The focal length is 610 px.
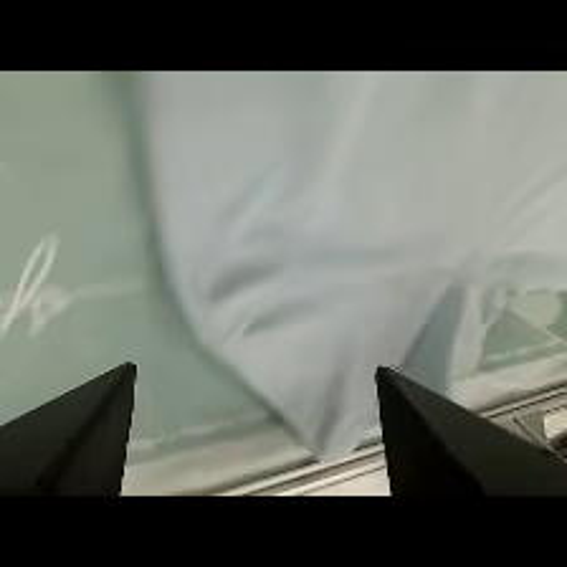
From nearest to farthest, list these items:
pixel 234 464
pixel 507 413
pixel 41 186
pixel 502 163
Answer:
pixel 41 186, pixel 502 163, pixel 234 464, pixel 507 413

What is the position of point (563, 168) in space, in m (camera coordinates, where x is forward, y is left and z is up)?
(0.338, -0.166, 0.070)

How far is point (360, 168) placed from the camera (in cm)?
26.6

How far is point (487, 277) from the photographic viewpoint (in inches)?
14.70

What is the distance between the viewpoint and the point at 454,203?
0.31 m

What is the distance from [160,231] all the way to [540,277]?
0.28 m

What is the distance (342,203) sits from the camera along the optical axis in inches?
10.79

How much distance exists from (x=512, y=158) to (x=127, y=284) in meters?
0.20

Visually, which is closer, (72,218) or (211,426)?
(72,218)

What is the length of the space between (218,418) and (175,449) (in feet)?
0.10

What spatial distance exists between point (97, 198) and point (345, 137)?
0.341 feet

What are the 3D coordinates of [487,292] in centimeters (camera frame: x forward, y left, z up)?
(38.5, -14.1, 0.1)

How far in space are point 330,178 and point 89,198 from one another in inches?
4.05

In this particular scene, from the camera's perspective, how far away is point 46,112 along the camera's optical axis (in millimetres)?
188

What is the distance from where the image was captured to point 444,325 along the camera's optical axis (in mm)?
387

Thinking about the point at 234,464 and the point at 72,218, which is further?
the point at 234,464

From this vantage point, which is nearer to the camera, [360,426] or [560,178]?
[560,178]

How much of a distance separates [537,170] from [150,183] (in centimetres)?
21.9

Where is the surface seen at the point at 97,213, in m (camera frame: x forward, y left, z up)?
(0.218, 0.060, 0.029)

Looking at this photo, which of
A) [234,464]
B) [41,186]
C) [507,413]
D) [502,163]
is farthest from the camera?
[507,413]

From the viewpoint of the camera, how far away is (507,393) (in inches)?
20.26

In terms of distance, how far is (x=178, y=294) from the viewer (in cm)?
26.2

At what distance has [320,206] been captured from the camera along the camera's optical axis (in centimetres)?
26.8
